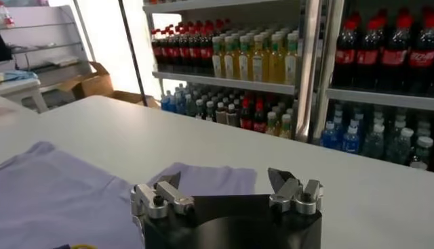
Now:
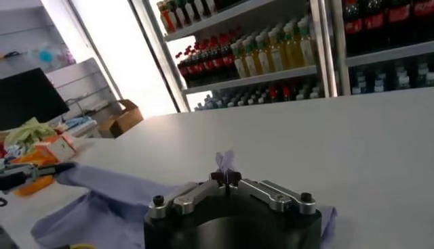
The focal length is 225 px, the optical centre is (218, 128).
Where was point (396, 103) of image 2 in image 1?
[362, 180]
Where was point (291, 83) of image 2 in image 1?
[266, 96]
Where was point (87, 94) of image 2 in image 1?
[54, 45]
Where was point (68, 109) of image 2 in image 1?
[10, 58]
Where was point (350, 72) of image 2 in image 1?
[329, 105]
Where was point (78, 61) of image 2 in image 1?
[51, 5]
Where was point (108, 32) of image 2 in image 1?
out of view
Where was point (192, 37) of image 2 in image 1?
[178, 16]
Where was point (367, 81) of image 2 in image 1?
[343, 118]
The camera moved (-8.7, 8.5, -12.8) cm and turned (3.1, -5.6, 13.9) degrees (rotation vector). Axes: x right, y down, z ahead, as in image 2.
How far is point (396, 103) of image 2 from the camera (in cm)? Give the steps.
Match in image 1: (362, 180)
Lens distortion: small
Without the rotation = (362, 180) rotated by (-3.1, 5.6, -13.9) degrees = (408, 155)
Shift in y = 155 − 103 = 52 px
Pixels from centre = 155 − 128 = 27 px
Depth = (focal length × move down − pixels from centre × move ahead) / shift = (225 × 8.5 − 27 × (-12.8)) / 52 = (1912.5 − (-345.6)) / 52 = 2258.1 / 52 = 43.4 cm
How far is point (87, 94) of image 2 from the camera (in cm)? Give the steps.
Match in image 1: (54, 45)
Lens distortion: small
Without the rotation = (54, 45) rotated by (-3.1, 5.6, -13.9) degrees = (75, 99)
Shift in x = 75 − 87 = -12 px
Pixels from centre = 75 − 218 = -143 px
Depth = (focal length × move right − pixels from centre × move ahead) / shift = (225 × (-8.7) − (-143) × (-12.8)) / (-12) = (-1957.5 − 1830.4) / (-12) = -3787.9 / (-12) = 315.7 cm
